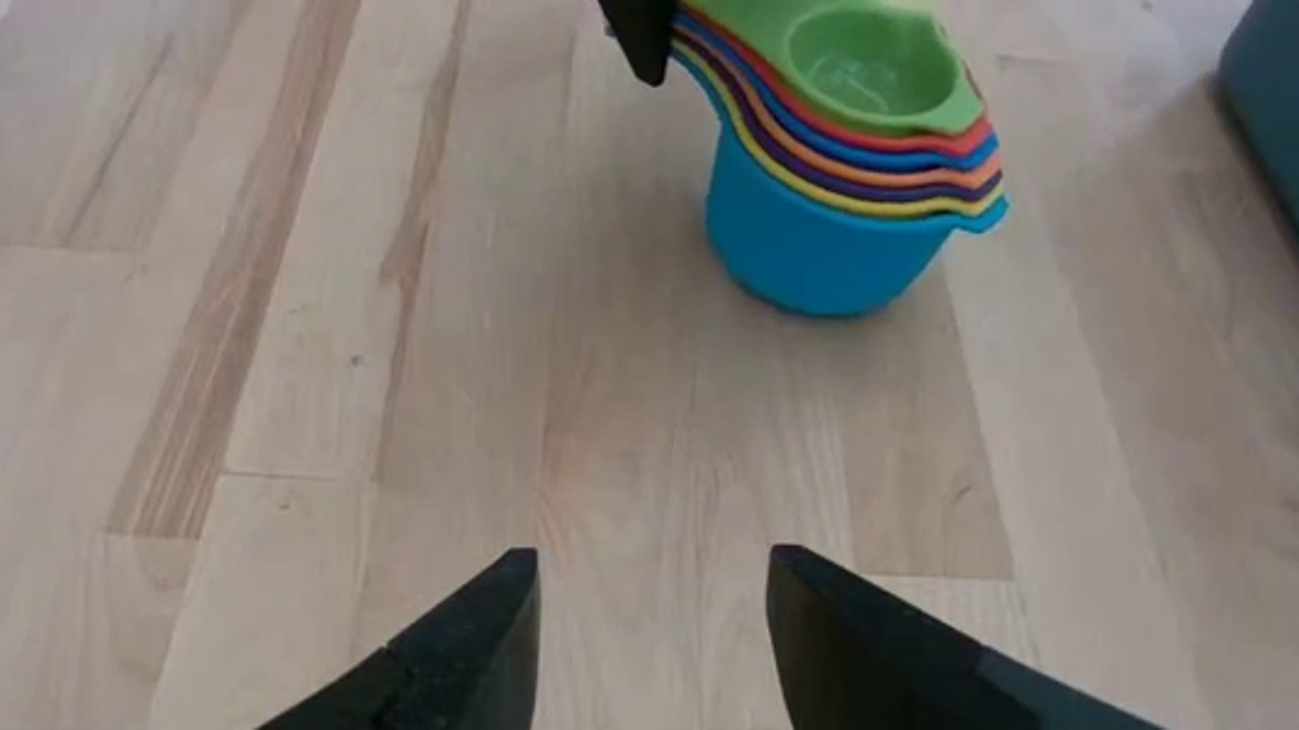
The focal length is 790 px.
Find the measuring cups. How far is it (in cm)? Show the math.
Pixel: (845, 147)
Edges: (712, 170), (985, 111)
Apparent size = √((985 − 712)² + (170 − 111)²) = 279 px
True size ≈ 8.2 cm
Distance = focal length × true size / apparent size = 790 × 8.2 / 279 = 23.2 cm
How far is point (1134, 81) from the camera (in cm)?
34.5
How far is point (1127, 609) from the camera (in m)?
0.23
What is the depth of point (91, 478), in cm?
22.6
